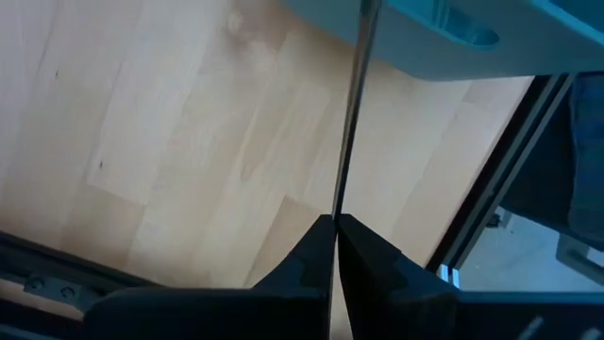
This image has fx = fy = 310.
viewer distance to the spot at (57, 288):
22.5 cm.
the spot at (125, 196) observed depth:
23.4 cm.
3D distance between the spot at (534, 90) and the spot at (224, 139):
25.8 cm.
